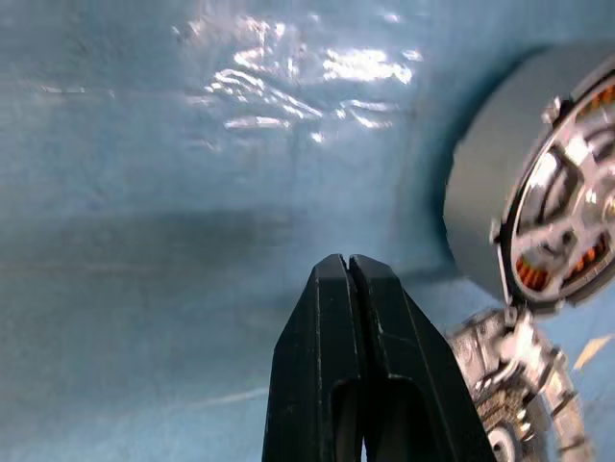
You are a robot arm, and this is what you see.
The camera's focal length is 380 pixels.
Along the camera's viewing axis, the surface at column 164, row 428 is 14 cm out.
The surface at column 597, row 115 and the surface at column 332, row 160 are 8 cm apart.
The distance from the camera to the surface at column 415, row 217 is 15 cm.
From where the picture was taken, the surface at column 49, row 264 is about 10 cm away.
